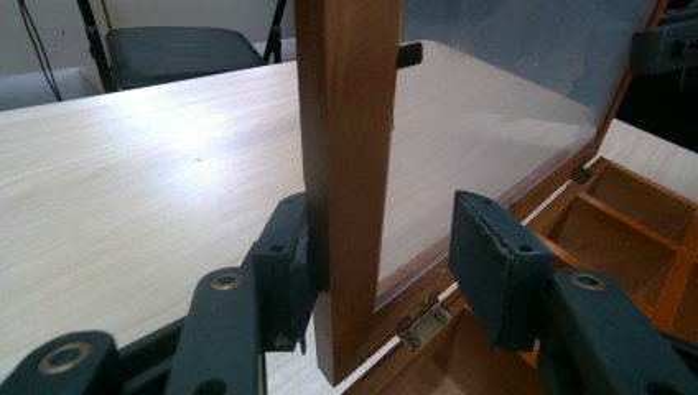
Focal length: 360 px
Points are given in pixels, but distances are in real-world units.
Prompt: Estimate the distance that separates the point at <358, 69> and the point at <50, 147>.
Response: approx. 29.0 centimeters

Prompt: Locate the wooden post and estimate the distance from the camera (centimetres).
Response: <346, 165>, 7.2 centimeters

